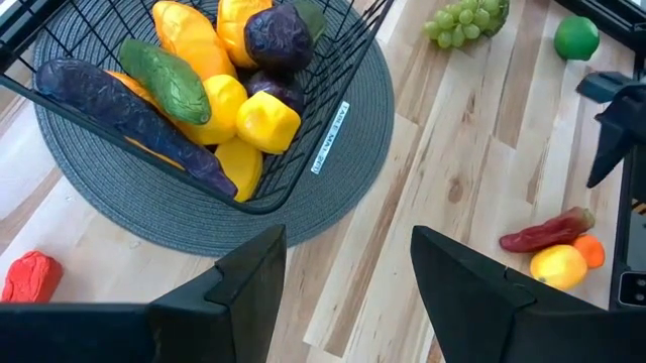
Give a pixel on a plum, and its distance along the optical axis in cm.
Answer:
(264, 36), 28.6 cm

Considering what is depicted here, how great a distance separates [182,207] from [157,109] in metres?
0.100

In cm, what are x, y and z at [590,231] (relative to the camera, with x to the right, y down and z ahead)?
(36.1, 6.4, 44.0)

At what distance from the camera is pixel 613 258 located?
43.8cm

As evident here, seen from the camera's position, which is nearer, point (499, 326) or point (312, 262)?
point (499, 326)

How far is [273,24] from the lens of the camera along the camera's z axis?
0.285 m

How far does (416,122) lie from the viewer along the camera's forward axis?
40.9cm

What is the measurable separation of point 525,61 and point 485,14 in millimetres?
128

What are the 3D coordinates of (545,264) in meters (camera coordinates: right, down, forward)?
(0.252, 0.092, 0.371)

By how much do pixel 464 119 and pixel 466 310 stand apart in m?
0.404

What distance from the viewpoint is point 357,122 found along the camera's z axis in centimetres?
38.6

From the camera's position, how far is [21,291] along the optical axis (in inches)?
9.81

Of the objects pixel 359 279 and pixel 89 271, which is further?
pixel 359 279

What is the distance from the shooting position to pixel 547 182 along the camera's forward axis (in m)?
0.441

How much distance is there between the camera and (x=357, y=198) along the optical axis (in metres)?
0.363

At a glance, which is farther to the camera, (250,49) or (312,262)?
(312,262)

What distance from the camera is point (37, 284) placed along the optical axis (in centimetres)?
25.3

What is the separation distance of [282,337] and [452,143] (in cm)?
30.3
